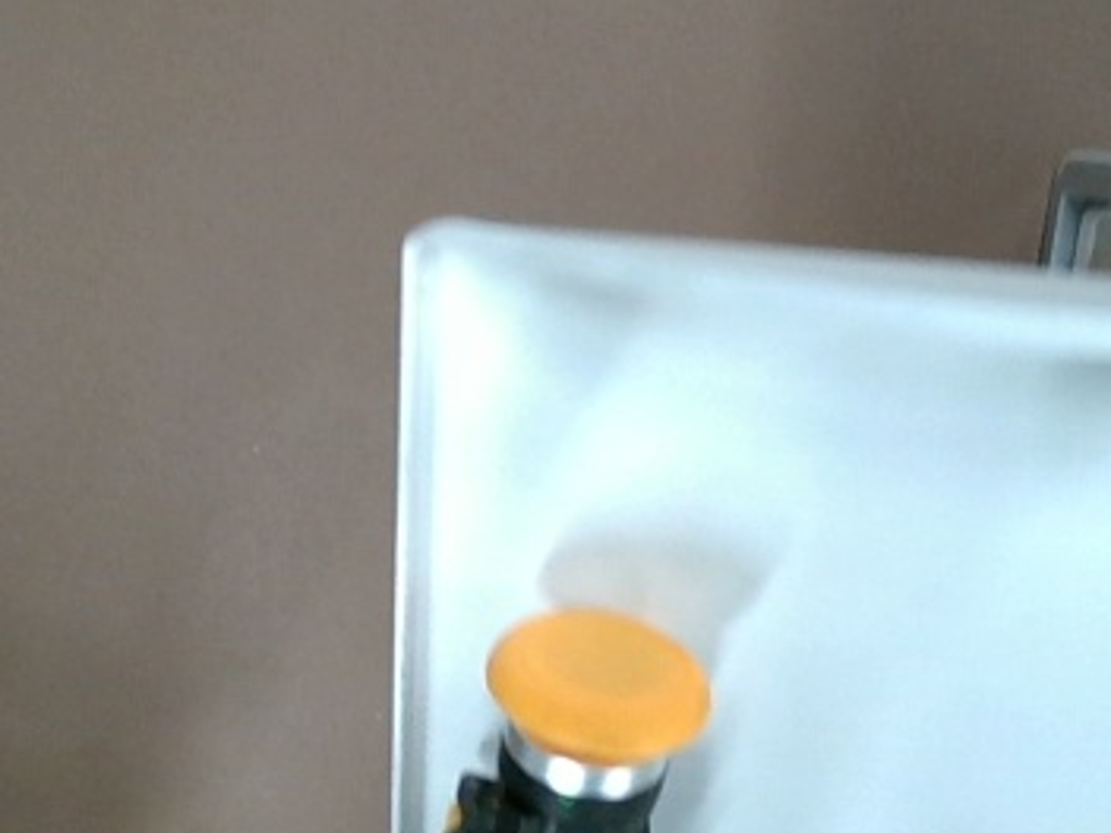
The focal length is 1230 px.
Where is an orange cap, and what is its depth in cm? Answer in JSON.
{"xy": [591, 686], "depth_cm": 21.0}
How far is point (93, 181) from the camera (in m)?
0.41
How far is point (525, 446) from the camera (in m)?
0.21
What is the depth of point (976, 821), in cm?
24.0
